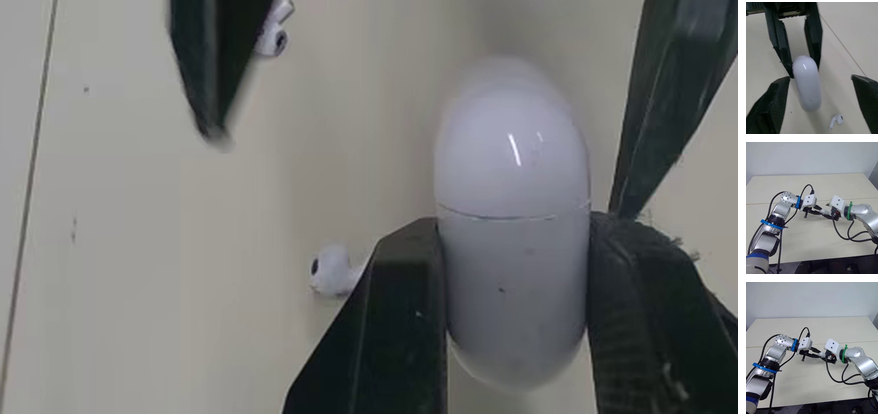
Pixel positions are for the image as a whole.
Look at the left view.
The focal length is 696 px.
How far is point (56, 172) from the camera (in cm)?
28.6
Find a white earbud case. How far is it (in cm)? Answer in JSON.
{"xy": [509, 234], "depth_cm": 7.8}
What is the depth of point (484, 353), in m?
0.087
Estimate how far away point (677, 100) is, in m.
0.090
